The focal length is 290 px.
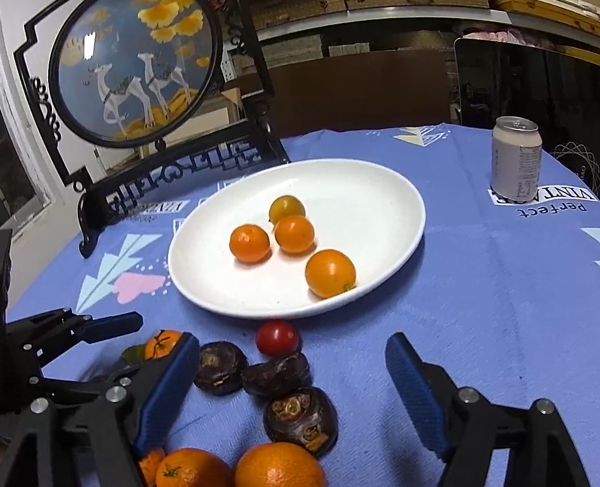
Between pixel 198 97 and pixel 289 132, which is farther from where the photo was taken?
pixel 289 132

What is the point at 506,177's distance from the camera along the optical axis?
0.874 ft

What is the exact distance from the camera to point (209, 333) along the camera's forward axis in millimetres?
226

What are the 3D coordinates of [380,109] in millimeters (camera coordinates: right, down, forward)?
(298, -499, 977)

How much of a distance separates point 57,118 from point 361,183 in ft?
1.693

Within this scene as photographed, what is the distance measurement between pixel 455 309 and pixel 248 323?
0.162 meters

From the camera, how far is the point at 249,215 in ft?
1.169

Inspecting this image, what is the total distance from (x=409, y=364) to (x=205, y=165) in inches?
18.07

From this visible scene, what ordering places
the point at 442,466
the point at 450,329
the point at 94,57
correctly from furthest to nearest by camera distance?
1. the point at 94,57
2. the point at 450,329
3. the point at 442,466

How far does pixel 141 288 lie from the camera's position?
0.298 m

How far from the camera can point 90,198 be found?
42.4 cm

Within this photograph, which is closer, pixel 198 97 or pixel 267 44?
pixel 198 97

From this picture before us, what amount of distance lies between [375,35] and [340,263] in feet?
3.566

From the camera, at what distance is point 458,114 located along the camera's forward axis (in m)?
0.885

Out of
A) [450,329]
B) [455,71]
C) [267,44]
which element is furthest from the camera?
[267,44]

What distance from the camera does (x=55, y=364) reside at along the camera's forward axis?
0.222 metres

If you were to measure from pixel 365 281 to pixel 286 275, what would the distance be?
7.2 centimetres

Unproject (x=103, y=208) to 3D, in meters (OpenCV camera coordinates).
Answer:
(-0.362, -0.069, 0.450)

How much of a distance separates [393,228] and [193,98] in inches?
13.98

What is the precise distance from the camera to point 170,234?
38.1 centimetres

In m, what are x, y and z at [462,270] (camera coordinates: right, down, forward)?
(0.137, 0.021, 0.220)

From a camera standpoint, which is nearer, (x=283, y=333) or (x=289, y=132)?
(x=283, y=333)

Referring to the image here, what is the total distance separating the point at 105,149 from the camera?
1.204 m
